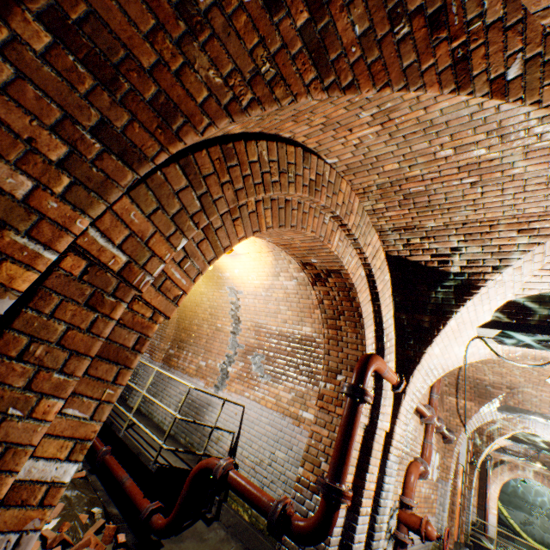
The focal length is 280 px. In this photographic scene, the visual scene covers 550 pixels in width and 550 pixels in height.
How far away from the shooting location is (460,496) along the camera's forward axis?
9.19 metres

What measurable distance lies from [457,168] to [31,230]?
317 cm

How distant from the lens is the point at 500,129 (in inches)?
83.4

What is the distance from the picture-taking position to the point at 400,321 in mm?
4195

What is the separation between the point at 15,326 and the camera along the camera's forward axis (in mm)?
1075

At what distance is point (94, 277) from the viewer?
4.18ft

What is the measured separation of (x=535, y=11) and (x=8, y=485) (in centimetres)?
338

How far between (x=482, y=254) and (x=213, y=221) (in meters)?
3.16

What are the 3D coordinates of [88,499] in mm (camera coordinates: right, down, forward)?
(-2984, 3588, 4391)

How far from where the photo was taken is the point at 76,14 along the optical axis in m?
1.02

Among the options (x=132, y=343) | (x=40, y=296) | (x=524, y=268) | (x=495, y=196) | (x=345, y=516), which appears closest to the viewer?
(x=40, y=296)

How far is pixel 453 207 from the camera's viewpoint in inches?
118

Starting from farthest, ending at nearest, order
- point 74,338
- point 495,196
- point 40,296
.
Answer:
point 495,196 > point 74,338 > point 40,296

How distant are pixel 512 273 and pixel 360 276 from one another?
67.2 inches

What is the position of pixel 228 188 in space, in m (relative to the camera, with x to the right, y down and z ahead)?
(-0.31, -0.57, 1.82)

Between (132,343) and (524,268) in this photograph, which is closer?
(132,343)

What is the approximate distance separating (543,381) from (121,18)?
27.7 feet

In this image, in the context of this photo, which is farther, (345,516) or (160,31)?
(345,516)

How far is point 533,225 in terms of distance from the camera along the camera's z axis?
2.77m

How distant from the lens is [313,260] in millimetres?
3561

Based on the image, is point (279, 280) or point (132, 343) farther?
point (279, 280)

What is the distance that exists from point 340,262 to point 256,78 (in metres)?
2.28

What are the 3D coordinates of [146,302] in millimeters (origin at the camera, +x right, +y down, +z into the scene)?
(-731, 154, 1564)
